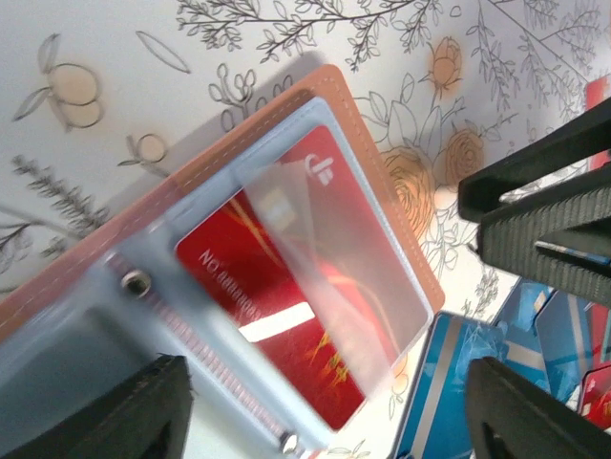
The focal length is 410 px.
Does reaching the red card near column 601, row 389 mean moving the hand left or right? That's right.
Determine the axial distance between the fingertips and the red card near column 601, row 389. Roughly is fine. The red card near column 601, row 389 is 16 cm ahead.
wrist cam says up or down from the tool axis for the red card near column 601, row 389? Go down.
